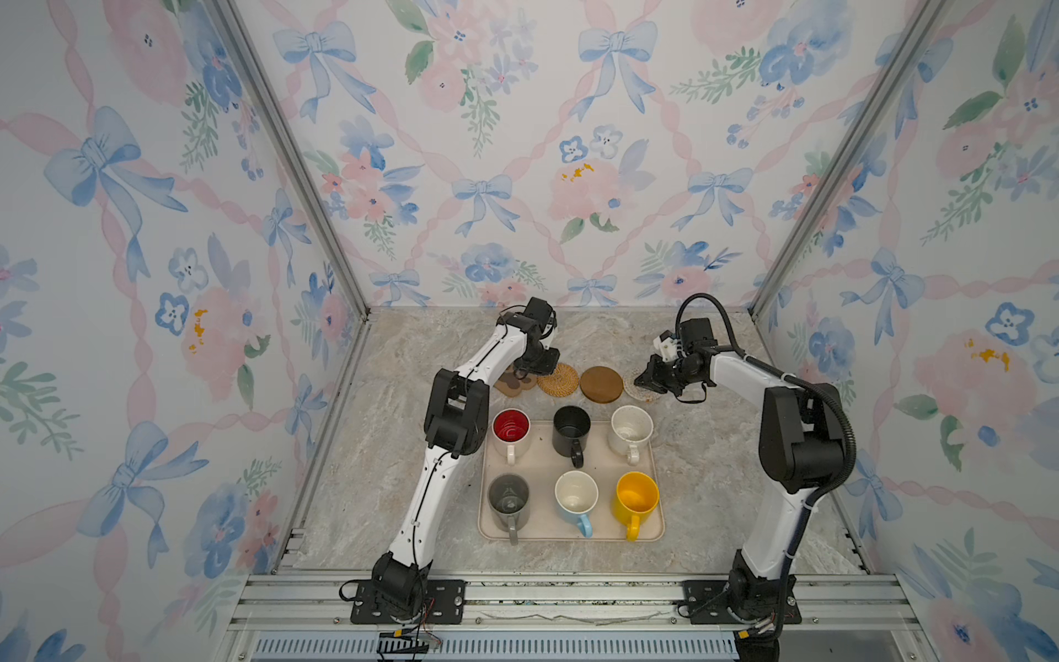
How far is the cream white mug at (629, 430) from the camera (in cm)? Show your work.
Real size: about 11.6 cm
Edge pixels: (616, 452), (642, 408)
Size in the image = sqrt((642 - 616)^2 + (452 - 408)^2) = 51 px
Focal length: about 410 px
Distance from the camera = focal length * real size / size in the image = 410 * 11.6 / 51 = 93.3 cm
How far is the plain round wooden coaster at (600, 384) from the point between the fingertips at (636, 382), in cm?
9.8
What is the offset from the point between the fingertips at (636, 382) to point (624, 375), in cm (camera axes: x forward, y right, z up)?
7.8, -1.3, 1.2
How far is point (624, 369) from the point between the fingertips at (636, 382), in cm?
9.9
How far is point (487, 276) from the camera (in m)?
1.18
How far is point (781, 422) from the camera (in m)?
0.55
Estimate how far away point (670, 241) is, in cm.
109.2
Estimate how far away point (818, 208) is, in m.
0.97
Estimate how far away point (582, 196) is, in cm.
99.4
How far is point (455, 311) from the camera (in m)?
1.23
